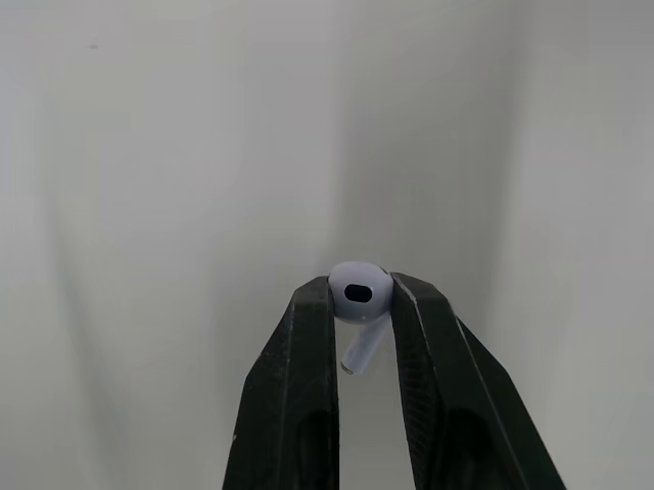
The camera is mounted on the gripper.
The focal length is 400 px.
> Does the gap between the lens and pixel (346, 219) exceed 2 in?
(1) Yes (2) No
1
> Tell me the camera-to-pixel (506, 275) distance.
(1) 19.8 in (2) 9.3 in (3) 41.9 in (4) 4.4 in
4
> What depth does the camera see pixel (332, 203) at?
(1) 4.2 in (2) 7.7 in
1
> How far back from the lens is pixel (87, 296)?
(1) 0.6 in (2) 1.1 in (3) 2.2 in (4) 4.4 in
4
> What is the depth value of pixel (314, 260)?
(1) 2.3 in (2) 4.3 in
2
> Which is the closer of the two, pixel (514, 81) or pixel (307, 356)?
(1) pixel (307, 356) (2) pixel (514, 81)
1
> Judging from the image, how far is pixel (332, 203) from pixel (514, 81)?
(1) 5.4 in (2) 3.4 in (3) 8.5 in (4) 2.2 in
4
